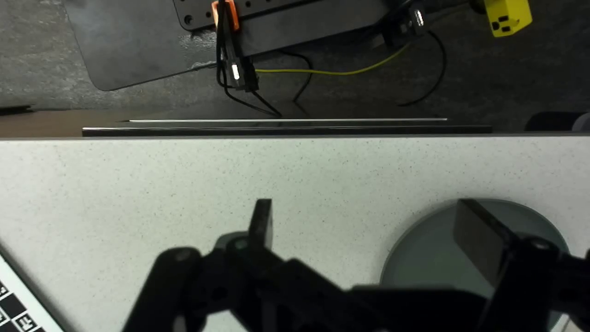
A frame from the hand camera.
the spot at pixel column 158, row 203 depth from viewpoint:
45cm
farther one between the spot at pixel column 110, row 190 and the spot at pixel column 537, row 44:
The spot at pixel column 537, row 44
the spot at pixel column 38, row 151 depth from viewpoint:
44cm
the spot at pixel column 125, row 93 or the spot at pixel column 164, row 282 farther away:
The spot at pixel column 125, row 93
